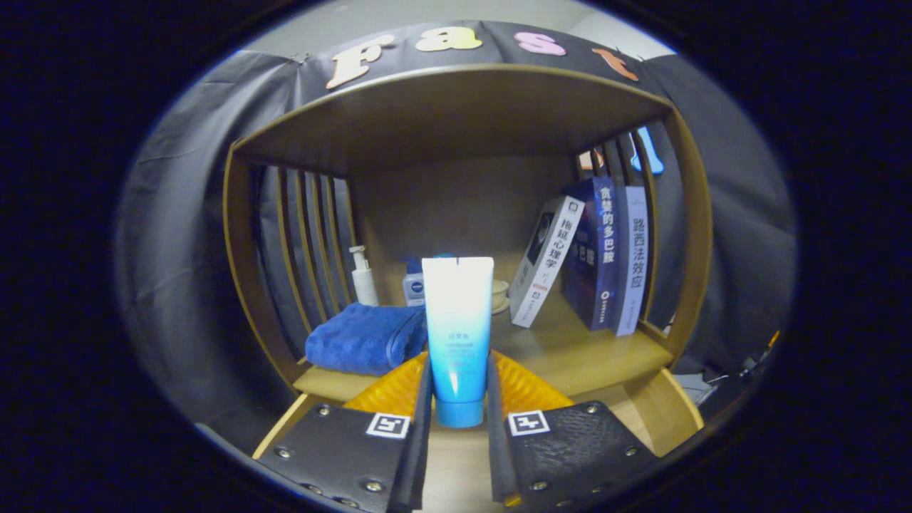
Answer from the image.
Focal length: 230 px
[request] Which of the tabletop at pixel column 570, row 356 and the upright tube at pixel column 457, row 334 is the camera farther from?
[reply] the tabletop
[request] would the upright tube at pixel column 457, row 334 be more than 1 cm across
(yes/no)
[reply] yes
[request] Guess how far the open-fronted wooden cabinet at pixel column 456, row 114 is from the lens. In centimeters, please.
[reply] 23.5 cm
